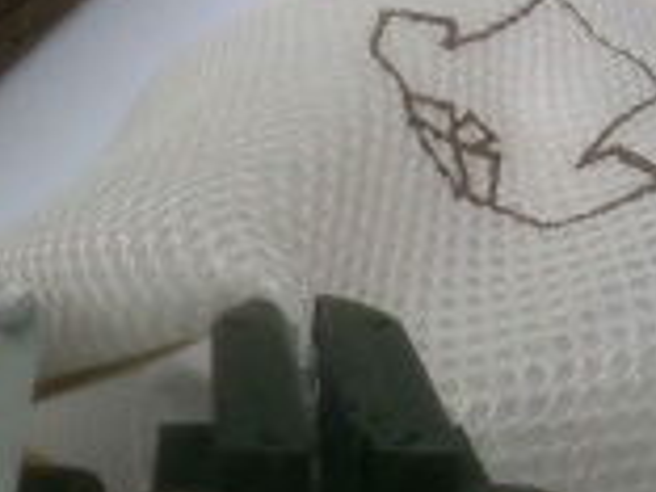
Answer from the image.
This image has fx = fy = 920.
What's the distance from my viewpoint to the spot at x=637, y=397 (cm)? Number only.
13.3
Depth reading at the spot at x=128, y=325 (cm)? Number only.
13.0
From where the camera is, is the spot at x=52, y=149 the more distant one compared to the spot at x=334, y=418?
Yep.
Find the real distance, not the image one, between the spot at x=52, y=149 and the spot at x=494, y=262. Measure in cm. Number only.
19.8
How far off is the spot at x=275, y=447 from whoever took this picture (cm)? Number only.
7.8
